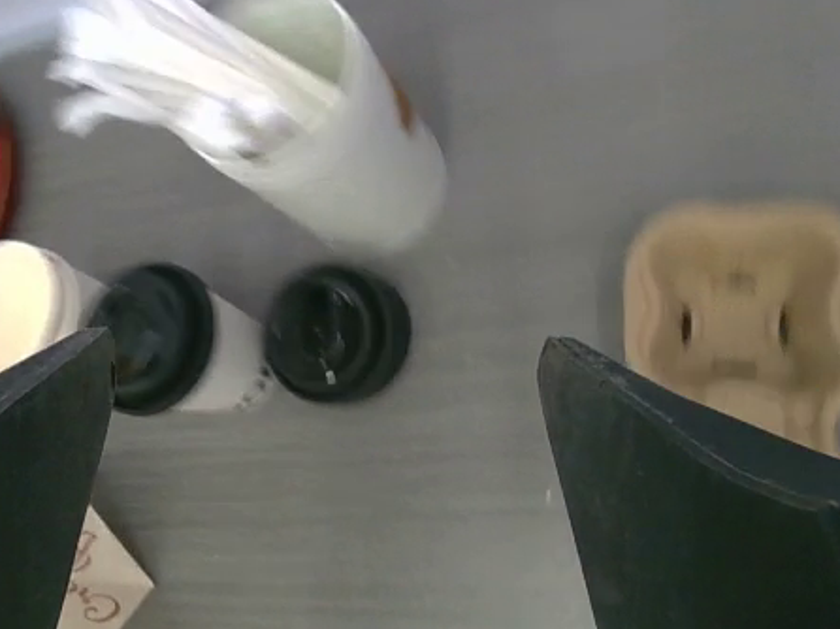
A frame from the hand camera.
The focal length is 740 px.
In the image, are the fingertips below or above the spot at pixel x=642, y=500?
In the image, the fingertips are above the spot at pixel x=642, y=500.

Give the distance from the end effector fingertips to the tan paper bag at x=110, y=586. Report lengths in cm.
Roughly 44.4 centimetres.

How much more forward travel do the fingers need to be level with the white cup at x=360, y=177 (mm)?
Something like 216 millimetres.

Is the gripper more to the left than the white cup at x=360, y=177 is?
Yes

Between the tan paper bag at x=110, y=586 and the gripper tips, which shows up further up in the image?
In the image, the gripper tips appear further up.

